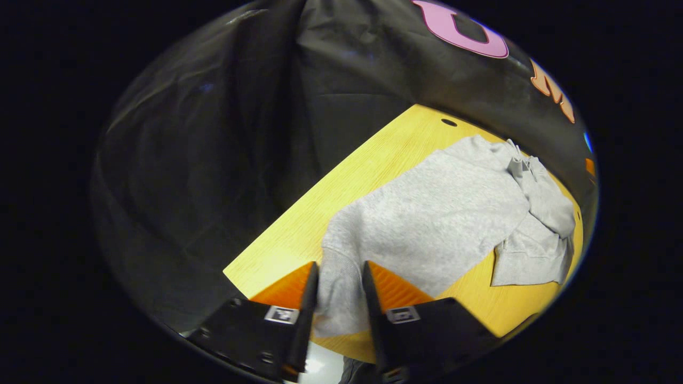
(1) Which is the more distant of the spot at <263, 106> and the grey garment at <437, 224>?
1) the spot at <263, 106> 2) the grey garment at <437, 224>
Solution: 1
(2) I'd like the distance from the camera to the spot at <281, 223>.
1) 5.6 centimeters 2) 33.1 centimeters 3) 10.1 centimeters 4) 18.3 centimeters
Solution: 4
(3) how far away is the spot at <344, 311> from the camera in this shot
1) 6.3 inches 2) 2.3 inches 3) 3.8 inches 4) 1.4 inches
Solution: 3
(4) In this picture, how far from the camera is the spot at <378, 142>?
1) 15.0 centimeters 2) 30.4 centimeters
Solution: 2
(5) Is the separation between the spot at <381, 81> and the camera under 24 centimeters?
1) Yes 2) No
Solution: 2
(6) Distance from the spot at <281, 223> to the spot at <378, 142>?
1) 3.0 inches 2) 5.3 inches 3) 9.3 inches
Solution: 3
